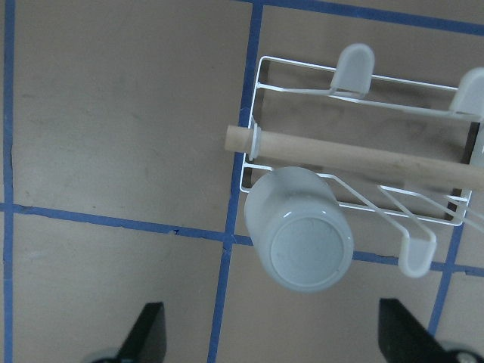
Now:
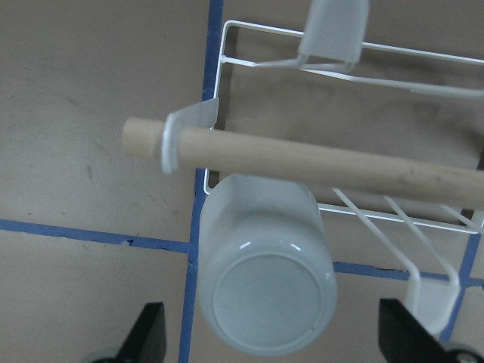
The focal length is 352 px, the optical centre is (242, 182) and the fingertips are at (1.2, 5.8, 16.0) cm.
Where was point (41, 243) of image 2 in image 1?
[102, 232]
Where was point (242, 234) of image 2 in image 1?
[289, 205]
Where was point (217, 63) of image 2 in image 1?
[253, 88]
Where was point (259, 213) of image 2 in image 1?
[298, 193]
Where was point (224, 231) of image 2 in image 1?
[275, 206]
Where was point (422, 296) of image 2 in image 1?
[411, 248]
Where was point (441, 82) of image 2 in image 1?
[427, 105]
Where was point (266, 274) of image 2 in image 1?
[307, 231]
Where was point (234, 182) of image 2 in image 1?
[276, 175]
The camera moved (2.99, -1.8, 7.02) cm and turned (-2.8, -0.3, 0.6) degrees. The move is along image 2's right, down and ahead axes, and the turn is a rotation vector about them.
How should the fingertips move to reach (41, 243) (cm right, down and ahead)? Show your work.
In image 1: (102, 232)
Lens distortion: small
Without the rotation = (102, 232) rotated by (2.8, 0.3, -0.6) degrees = (105, 216)
Disparity in x = 105 − 41 = 64 px
Pixels from centre = 105 − 242 = -137 px
Depth = (focal length × move right − pixels from centre × move ahead) ÷ disparity = (352 × 2.99 − (-137) × 7.02) ÷ 64 = (1052.48 − (-961.74)) ÷ 64 = 2014.22 ÷ 64 = 31.5 cm
Right of the camera = (x − centre x) × depth ÷ focal length = (41 − 242) × 31.5 ÷ 352 = -18.0 cm
Down from the camera = (y − centre y) × depth ÷ focal length = (243 − 182) × 31.5 ÷ 352 = 5.5 cm
From the fingertips = (right, down, depth) − fingertips = (-18.0, 5.5, 31.5) − (1.2, 5.8, 16.0) = (-19.2, -0.3, 15.5) cm
Between the fingers? no
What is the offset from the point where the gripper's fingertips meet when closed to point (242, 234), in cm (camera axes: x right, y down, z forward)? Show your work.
In image 1: (289, 205)
Lens distortion: small
Without the rotation = (289, 205) rotated by (2.8, 0.3, -0.6) degrees = (291, 187)
Disparity in x = 291 − 242 = 49 px
Pixels from centre = 291 − 242 = 49 px
Depth = (focal length × move right − pixels from centre × move ahead) ÷ disparity = (352 × 2.99 − 49 × 7.02) ÷ 49 = (1052.48 − 343.98) ÷ 49 = 708.5 ÷ 49 = 14.5 cm
Right of the camera = (x − centre x) × depth ÷ focal length = (242 − 242) × 14.5 ÷ 352 = 0.0 cm
Down from the camera = (y − centre y) × depth ÷ focal length = (234 − 182) × 14.5 ÷ 352 = 2.1 cm
From the fingertips = (right, down, depth) − fingertips = (0.0, 2.1, 14.5) − (1.2, 5.8, 16.0) = (-1.2, -3.7, -1.5) cm
Between the fingers? no
